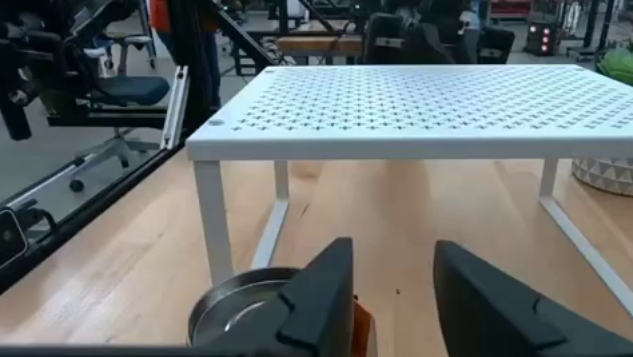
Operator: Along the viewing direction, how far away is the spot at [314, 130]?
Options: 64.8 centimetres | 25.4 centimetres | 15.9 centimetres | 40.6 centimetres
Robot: 25.4 centimetres
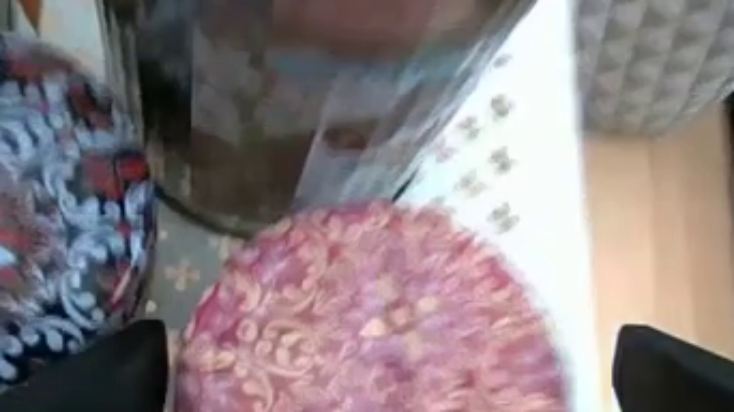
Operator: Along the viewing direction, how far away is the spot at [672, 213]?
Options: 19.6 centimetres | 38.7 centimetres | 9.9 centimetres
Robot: 38.7 centimetres
